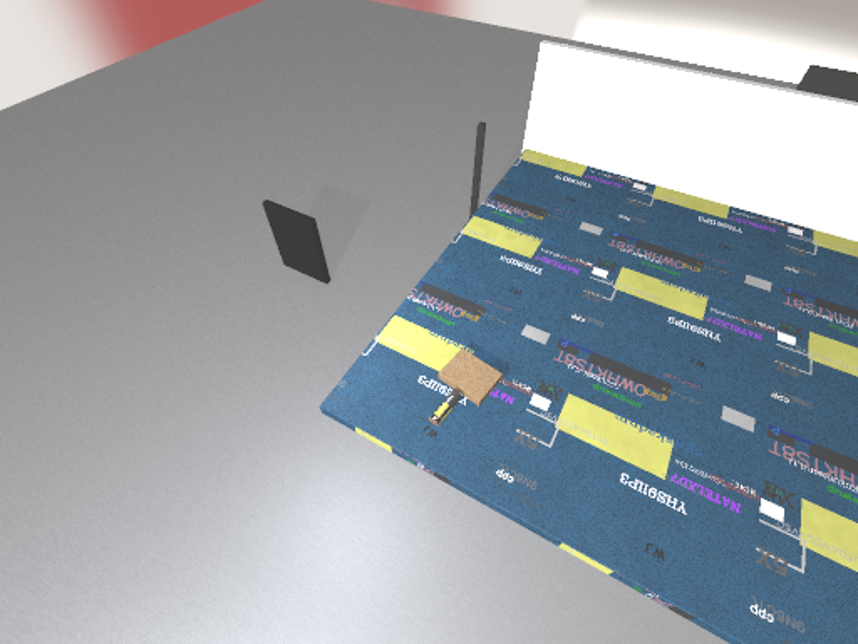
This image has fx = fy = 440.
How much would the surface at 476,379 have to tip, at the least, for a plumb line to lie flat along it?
About 90 degrees
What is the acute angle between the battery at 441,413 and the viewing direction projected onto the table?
About 38 degrees
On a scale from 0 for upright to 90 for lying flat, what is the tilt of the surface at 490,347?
About 90 degrees
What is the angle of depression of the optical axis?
About 51 degrees
